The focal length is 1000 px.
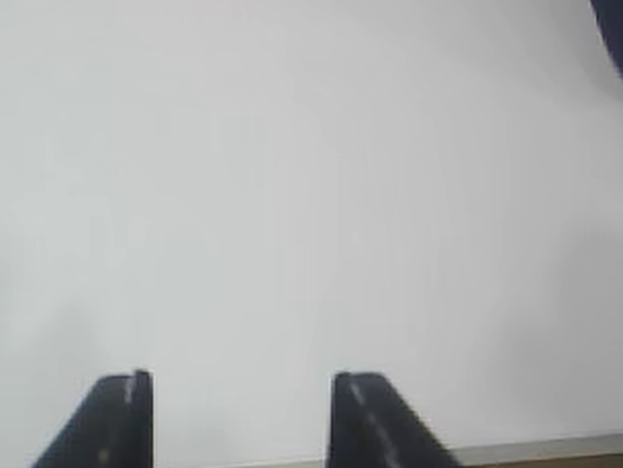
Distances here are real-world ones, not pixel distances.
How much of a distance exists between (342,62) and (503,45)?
0.226 ft

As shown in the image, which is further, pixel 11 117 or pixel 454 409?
pixel 11 117

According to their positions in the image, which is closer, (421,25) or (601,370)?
(601,370)

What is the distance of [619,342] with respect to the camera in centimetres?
35.8

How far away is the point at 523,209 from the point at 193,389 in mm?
142

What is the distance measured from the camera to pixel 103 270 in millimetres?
384

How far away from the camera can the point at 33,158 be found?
417 millimetres

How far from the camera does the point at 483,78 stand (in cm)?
42.9

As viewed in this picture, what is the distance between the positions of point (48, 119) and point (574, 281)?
226 mm

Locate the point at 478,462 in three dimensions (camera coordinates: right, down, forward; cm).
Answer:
(5.5, 7.5, 34.3)

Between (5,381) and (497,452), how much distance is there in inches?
6.81

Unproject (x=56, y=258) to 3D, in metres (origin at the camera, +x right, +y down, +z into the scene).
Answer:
(-0.100, 0.010, 0.388)

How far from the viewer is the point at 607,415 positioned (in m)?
0.344

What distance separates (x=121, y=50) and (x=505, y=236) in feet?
0.629

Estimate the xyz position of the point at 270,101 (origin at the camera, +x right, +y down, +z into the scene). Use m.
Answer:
(-0.017, -0.057, 0.429)

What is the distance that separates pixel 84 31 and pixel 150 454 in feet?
1.230

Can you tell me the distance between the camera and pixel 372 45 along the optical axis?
0.444 meters

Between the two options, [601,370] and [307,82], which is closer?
[601,370]

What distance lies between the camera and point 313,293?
37.5cm

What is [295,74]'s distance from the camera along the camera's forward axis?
1.434 ft

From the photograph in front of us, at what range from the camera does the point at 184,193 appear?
15.88 inches
